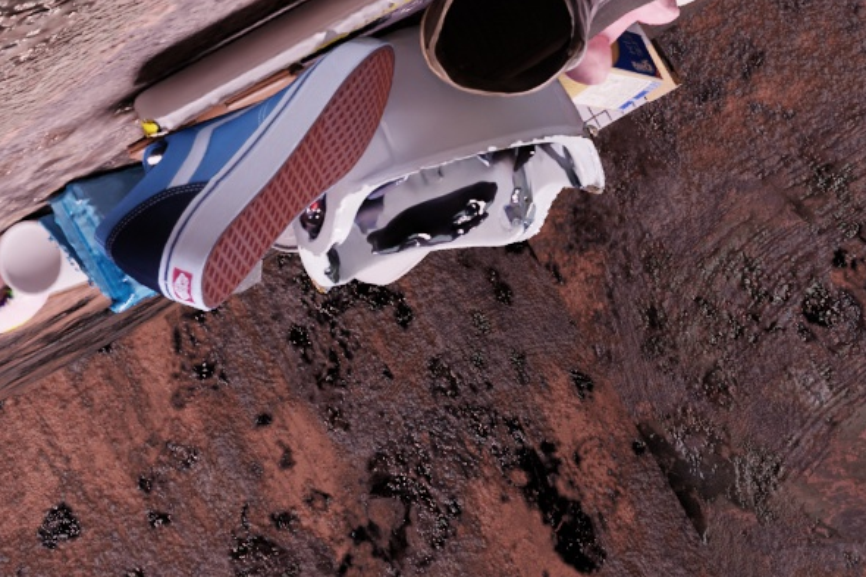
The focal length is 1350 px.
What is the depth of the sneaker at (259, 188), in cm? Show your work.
Edges: (375, 38), (139, 282)
Real size across the view ≈ 20.2 cm
Size in the image = sqrt((375 - 139)^2 + (282 - 38)^2) = 339 px
Depth = focal length * real size / size in the image = 1350 * 20.2 / 339 = 80.4 cm
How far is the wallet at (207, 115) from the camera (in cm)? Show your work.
Edges: (127, 149), (298, 69)
Real size across the view ≈ 12.9 cm
Size in the image = sqrt((298 - 127)^2 + (149 - 69)^2) = 189 px
Depth = focal length * real size / size in the image = 1350 * 12.9 / 189 = 92.1 cm
